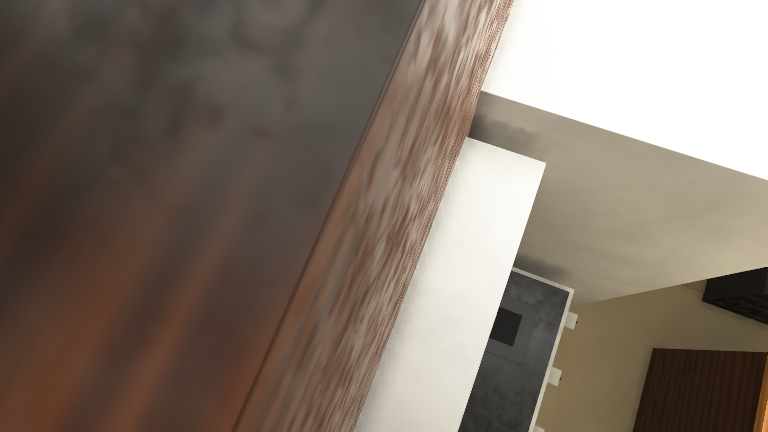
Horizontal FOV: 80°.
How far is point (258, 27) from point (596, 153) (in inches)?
34.13

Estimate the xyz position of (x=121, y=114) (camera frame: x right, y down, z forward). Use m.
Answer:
(-0.102, -0.040, 0.178)

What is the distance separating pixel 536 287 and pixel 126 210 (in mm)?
1725

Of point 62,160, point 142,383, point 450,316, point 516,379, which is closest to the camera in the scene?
point 142,383

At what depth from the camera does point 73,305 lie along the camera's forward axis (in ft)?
0.52

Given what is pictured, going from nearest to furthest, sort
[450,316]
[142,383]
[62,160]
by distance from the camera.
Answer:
[142,383] < [62,160] < [450,316]

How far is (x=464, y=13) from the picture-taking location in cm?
30.2

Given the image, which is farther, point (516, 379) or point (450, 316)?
point (516, 379)

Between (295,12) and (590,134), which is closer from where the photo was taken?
(295,12)

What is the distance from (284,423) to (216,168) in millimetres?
123

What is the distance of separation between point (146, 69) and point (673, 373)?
2.72 metres

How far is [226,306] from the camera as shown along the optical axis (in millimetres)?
155

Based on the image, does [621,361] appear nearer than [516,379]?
No

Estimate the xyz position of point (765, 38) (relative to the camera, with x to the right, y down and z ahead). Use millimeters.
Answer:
(710, -330, 848)

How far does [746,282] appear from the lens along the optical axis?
89.58 inches

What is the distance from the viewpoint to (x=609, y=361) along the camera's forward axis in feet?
8.33

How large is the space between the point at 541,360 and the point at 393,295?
4.244ft

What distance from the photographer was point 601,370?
2.53m

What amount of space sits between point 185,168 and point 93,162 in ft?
0.12

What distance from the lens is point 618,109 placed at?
0.83 meters

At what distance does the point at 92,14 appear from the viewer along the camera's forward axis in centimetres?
19.1

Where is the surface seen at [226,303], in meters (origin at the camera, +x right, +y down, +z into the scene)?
(-0.054, 0.030, 0.156)

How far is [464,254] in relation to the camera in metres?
0.88
